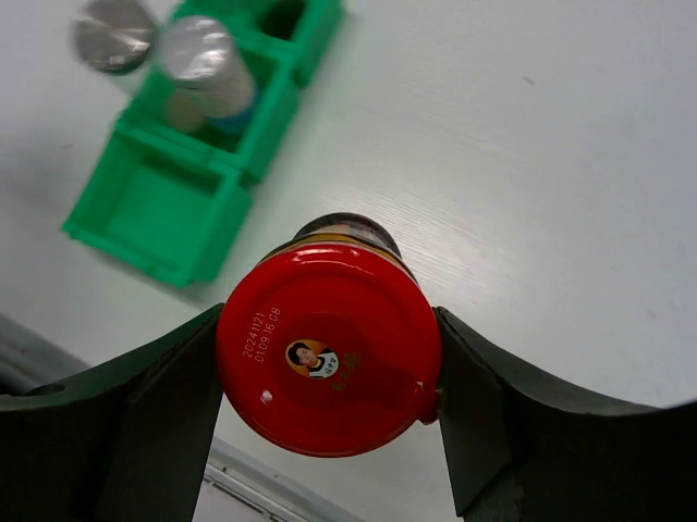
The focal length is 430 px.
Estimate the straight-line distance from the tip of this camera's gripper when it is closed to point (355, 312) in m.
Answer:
0.037

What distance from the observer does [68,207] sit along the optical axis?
48.9 cm

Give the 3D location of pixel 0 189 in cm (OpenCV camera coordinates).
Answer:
(-41.6, -9.3, 50.3)

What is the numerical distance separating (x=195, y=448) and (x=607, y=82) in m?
0.508

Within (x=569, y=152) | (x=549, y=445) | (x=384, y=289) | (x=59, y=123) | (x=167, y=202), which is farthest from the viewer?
(x=59, y=123)

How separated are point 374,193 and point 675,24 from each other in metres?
0.356

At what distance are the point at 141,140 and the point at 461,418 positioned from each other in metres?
0.406

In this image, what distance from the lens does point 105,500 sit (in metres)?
0.074

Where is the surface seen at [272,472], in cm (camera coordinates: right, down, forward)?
(-7.6, 20.4, 42.1)

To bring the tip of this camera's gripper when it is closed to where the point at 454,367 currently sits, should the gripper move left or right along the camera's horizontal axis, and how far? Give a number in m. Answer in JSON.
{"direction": "right", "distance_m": 0.034}

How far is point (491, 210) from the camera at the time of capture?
43.3 cm

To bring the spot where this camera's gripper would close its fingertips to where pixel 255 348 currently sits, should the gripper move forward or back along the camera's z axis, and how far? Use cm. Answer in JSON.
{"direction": "back", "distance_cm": 3.2}

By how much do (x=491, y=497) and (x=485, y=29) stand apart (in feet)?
1.637

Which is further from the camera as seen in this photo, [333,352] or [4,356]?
[4,356]

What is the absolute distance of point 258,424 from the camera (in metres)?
0.122

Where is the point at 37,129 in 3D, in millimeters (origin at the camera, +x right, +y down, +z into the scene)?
(-376, -166, 509)

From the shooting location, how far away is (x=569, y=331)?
0.409m

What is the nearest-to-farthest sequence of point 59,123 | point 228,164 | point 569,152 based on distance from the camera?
1. point 228,164
2. point 569,152
3. point 59,123

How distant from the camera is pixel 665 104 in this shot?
0.427 metres

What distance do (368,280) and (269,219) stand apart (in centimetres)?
36.3

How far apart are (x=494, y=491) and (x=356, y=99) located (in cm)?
44.8

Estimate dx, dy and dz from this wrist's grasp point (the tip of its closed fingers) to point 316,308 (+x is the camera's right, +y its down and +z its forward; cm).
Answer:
(-0.2, -0.6, -3.5)

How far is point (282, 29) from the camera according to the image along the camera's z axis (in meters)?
0.447

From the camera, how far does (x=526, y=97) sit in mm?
445

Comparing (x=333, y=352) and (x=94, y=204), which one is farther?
(x=94, y=204)

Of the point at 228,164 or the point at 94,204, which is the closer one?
the point at 228,164

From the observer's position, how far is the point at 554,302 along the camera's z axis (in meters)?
0.414
